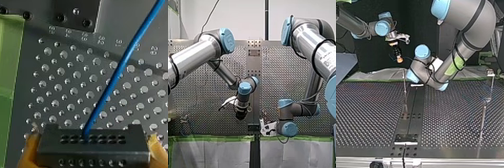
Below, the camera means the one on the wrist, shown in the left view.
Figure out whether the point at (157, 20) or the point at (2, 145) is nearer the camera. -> point at (157, 20)
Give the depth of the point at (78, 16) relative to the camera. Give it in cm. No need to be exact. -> 36
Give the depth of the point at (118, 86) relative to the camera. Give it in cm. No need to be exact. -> 36
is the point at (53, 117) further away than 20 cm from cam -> yes
